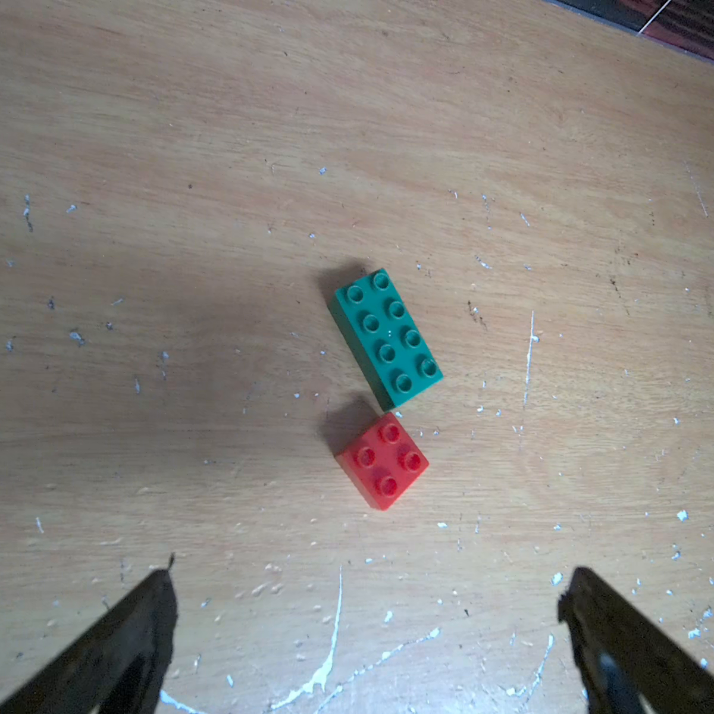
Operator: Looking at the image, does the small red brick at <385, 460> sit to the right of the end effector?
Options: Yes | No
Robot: Yes
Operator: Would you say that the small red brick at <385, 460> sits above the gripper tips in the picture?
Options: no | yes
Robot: yes
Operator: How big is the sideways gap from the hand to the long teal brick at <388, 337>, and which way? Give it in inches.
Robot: 0.6 inches to the right
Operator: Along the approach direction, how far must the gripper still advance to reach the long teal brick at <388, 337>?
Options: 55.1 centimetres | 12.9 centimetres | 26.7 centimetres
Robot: 12.9 centimetres
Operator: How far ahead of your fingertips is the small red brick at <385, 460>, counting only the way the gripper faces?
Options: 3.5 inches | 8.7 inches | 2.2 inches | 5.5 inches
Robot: 3.5 inches
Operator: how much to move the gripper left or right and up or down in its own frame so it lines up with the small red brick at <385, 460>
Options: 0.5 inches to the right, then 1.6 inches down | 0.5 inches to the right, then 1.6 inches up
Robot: 0.5 inches to the right, then 1.6 inches down
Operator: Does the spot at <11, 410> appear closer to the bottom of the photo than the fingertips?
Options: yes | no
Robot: no
